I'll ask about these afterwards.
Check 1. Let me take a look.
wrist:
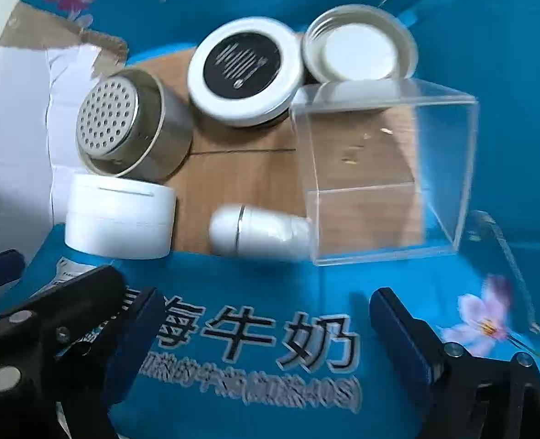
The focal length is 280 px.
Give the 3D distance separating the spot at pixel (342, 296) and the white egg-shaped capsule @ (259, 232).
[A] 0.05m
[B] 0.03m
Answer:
A
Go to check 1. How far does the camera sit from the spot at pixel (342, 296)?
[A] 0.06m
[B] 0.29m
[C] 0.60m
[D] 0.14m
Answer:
D
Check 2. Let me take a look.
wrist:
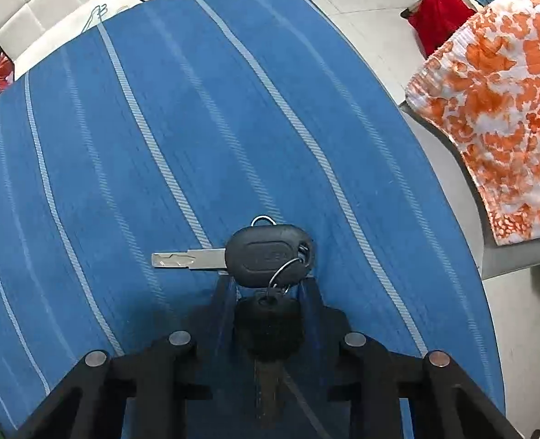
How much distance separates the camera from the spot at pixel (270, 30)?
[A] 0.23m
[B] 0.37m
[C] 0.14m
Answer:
C
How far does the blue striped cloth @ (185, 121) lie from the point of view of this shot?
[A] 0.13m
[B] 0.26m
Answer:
A
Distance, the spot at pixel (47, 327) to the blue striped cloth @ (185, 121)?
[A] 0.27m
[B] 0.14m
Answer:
B
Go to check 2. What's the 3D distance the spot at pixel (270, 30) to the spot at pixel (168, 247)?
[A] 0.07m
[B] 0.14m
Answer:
B
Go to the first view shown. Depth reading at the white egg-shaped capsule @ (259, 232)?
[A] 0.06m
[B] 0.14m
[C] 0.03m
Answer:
B
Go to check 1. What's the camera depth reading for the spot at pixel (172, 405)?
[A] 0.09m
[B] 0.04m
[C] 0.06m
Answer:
A
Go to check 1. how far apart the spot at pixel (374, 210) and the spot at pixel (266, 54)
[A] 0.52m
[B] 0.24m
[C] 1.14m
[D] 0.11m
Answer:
D
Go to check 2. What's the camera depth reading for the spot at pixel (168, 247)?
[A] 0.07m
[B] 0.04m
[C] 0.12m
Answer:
C
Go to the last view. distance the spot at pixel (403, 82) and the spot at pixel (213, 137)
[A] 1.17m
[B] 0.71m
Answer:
A
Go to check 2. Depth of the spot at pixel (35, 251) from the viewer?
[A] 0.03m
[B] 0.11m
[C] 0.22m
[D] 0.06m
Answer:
B
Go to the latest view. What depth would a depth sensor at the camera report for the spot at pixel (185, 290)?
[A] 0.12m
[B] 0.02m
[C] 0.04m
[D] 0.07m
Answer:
A
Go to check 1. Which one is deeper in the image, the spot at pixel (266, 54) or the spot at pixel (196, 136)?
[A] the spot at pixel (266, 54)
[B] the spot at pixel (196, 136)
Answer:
B
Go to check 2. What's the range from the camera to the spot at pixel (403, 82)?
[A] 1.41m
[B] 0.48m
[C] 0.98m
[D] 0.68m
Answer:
C
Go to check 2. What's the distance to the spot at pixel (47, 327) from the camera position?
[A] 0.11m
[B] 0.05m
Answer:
A
